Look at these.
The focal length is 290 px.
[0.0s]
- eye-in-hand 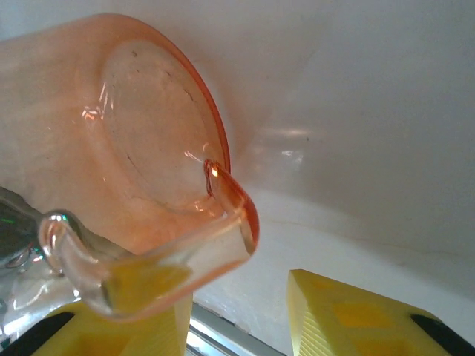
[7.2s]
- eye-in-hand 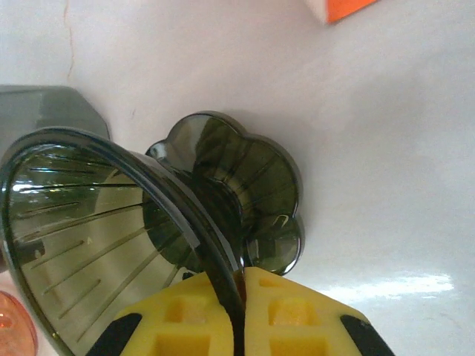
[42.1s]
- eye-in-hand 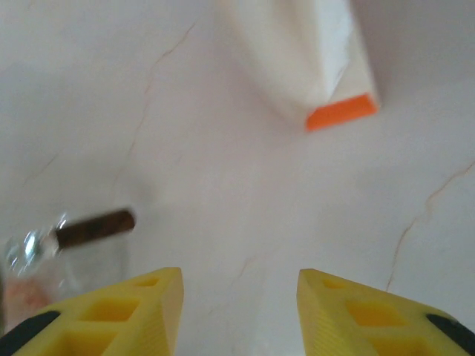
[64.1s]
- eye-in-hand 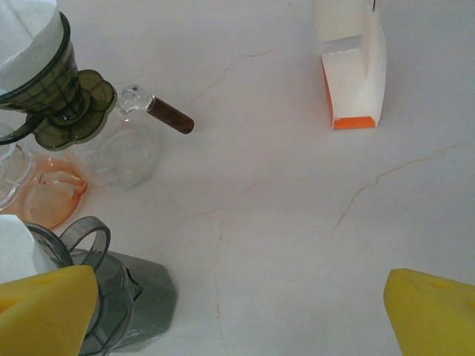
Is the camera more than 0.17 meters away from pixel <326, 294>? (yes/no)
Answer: Yes.
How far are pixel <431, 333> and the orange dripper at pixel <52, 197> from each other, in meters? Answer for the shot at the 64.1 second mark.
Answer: 0.433 meters.
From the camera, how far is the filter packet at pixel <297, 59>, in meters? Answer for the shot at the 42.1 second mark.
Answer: 0.227 meters.
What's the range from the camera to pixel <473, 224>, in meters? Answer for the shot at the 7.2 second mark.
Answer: 0.118 meters.
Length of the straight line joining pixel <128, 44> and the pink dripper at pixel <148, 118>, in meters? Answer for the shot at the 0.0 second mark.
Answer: 0.032 meters.
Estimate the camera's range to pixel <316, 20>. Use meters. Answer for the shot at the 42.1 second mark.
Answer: 0.221 meters.
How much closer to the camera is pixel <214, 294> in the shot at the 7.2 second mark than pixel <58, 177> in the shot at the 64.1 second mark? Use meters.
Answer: 0.320 meters.
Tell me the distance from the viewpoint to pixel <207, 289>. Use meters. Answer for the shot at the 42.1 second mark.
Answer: 0.259 meters.
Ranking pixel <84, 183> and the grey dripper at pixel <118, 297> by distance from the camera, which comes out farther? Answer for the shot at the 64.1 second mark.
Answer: Pixel <84, 183>.
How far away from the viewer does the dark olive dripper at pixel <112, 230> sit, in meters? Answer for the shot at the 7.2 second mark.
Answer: 0.139 meters.
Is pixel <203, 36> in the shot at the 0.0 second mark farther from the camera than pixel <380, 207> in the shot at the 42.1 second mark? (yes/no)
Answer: No.
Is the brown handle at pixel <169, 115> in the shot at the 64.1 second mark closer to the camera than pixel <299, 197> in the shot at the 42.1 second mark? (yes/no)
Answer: No.
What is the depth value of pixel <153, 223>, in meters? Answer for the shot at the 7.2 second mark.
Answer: 0.151 meters.
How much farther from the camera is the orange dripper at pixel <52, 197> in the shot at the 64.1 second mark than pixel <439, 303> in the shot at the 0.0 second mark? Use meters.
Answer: 0.297 meters.
